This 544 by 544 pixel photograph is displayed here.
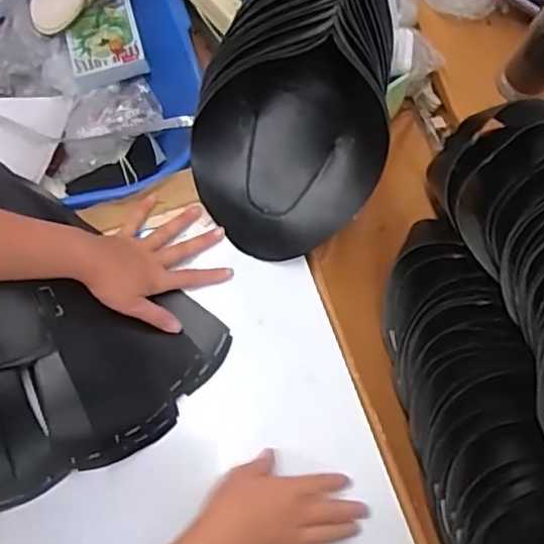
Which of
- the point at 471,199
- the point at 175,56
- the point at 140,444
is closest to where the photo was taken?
the point at 140,444

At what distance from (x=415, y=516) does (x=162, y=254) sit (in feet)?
1.13

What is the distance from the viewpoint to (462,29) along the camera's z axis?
852mm

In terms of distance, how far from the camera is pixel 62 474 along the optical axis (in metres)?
0.60

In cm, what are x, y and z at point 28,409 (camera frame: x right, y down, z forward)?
(-22.0, 12.2, 59.4)

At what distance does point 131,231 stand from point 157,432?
0.644ft

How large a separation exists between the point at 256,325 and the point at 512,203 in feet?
0.93

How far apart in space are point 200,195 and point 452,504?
0.39 meters

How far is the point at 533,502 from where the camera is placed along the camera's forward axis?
0.61 m

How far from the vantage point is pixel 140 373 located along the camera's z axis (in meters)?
0.61

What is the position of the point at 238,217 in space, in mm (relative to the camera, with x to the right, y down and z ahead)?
(-35, -57, 669)

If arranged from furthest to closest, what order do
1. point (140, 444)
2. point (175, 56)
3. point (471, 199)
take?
point (175, 56) > point (471, 199) > point (140, 444)

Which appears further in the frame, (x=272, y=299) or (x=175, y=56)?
(x=175, y=56)

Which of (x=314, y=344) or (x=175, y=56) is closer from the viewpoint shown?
(x=314, y=344)

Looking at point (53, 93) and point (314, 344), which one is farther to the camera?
point (53, 93)

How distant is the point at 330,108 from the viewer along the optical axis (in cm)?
65.2

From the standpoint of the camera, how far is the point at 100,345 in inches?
23.41

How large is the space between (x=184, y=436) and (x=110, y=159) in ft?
1.10

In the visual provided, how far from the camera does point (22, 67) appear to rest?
80.1 cm

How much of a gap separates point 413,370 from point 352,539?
0.564 feet

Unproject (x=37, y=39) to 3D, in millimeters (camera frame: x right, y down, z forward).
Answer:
(-297, -293, 788)

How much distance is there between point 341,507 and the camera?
2.004ft

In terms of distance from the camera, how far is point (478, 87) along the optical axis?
84.9 cm
